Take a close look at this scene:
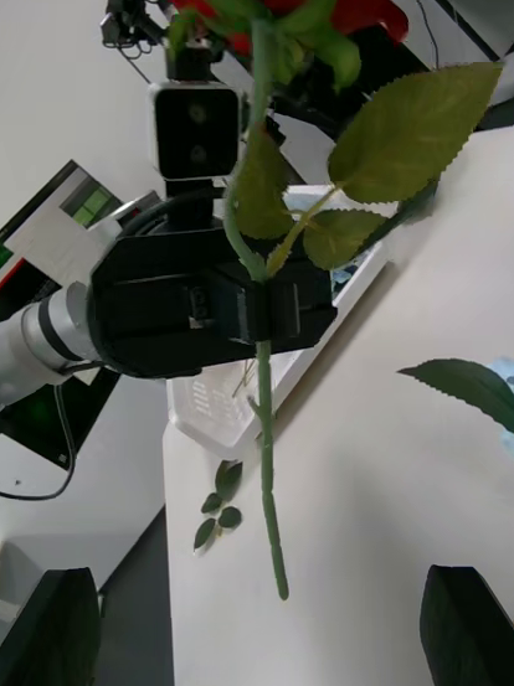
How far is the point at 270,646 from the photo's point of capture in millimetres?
434

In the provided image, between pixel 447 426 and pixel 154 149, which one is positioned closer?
pixel 154 149

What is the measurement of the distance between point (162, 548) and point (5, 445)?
1.022m

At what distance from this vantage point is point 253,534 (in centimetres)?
55.7

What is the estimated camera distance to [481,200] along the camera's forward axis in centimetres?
53.7

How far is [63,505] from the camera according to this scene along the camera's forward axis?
279.0cm

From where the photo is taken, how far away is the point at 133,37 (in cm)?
121.8

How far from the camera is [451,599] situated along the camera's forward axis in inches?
3.70

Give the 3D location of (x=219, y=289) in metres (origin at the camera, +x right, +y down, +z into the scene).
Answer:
(-0.016, -0.023, 0.206)

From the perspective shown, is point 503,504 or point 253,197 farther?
point 503,504

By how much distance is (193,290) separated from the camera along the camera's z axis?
0.223 meters

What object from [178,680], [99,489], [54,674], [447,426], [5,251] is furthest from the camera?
[99,489]

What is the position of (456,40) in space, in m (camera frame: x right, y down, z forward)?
(0.886, -1.350, 2.159)

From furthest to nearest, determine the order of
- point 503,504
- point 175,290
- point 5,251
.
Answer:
point 5,251 → point 503,504 → point 175,290

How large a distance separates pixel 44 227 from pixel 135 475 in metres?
1.571

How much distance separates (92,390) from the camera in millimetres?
1752

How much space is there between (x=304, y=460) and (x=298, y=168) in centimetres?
192.2

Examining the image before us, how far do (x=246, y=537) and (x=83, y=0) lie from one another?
2.113m

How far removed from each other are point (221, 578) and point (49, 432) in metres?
1.266

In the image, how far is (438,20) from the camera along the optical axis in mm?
2110

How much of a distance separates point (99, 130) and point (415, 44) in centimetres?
142.1

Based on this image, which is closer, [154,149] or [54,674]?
[54,674]

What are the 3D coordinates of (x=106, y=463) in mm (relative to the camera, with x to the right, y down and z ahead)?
(-850, 679, 2734)
